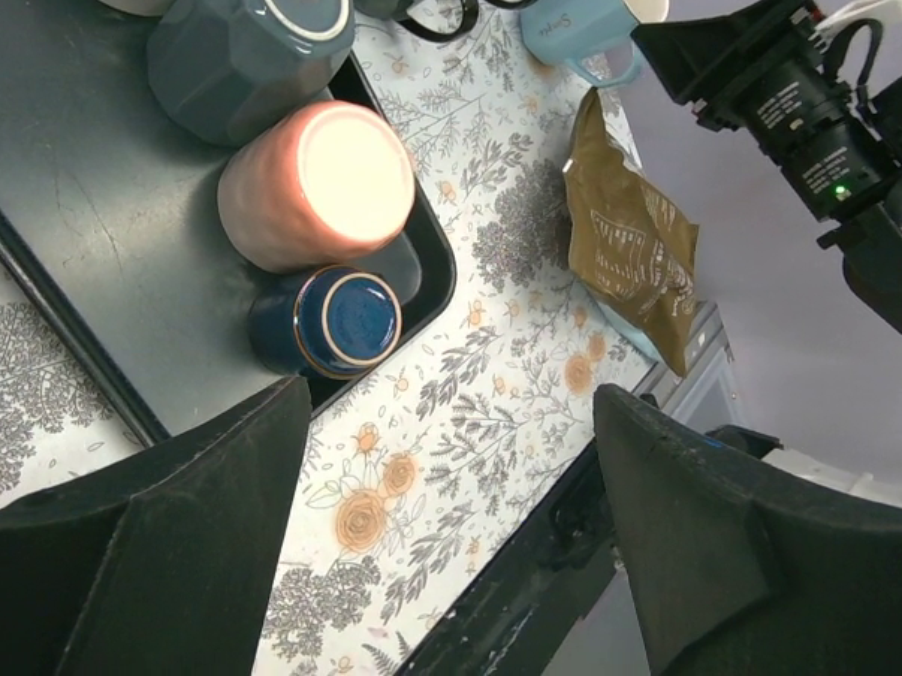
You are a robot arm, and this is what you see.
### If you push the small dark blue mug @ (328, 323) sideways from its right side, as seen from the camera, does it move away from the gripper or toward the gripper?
Away from the gripper

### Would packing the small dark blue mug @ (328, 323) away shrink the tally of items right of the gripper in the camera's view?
No

